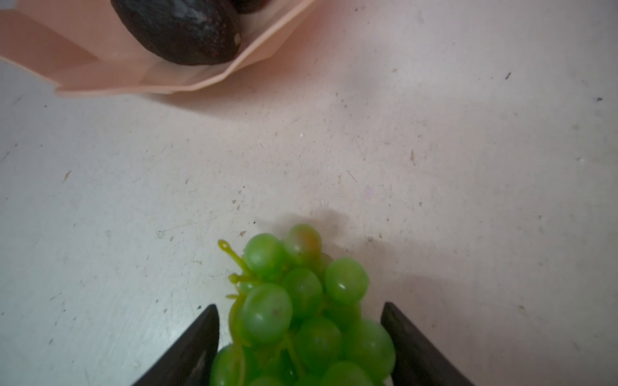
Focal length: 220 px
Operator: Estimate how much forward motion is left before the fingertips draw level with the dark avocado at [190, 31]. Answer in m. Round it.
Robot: 0.10 meters
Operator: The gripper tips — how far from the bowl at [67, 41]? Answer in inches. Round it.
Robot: 9 inches
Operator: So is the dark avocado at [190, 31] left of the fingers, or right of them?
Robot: Left
